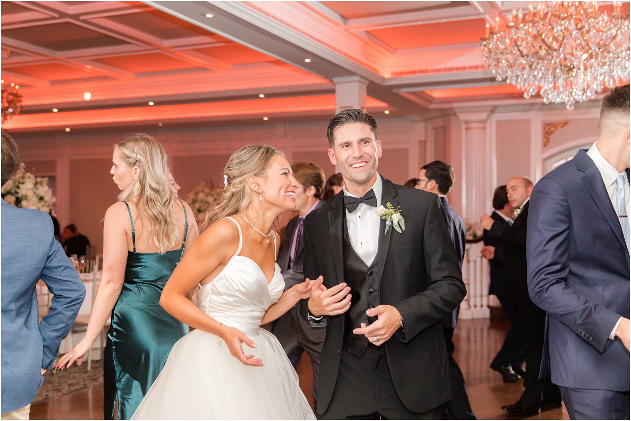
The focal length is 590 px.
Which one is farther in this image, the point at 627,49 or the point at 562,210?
the point at 627,49

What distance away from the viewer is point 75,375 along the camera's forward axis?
228 inches

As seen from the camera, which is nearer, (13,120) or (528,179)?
(528,179)

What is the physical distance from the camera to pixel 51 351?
2.20 metres

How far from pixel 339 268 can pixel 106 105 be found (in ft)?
30.6

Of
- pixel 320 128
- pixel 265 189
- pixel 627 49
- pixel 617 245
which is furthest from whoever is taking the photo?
pixel 320 128

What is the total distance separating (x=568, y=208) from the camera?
2.05m

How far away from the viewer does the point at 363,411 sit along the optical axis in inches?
85.0

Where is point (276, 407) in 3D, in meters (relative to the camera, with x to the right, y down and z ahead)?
(-0.15, 0.75, 2.22)

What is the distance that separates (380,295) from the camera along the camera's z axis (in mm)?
2188

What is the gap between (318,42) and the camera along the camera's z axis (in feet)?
21.1

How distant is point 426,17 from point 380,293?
540 cm

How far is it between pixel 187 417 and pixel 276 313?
1.84 ft

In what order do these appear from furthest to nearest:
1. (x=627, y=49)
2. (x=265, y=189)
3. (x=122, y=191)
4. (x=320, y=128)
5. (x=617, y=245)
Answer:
1. (x=320, y=128)
2. (x=627, y=49)
3. (x=122, y=191)
4. (x=265, y=189)
5. (x=617, y=245)

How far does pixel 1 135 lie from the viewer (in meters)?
2.04

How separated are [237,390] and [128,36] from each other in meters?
6.43

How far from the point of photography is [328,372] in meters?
2.23

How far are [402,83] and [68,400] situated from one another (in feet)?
19.0

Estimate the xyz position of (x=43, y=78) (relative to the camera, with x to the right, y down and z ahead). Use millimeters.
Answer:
(-4900, -2381, 10570)

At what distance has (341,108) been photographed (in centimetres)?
779

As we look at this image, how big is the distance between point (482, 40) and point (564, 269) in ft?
14.9

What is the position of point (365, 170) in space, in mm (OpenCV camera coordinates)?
(192, -153, 2246)

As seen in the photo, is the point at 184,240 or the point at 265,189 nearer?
the point at 265,189
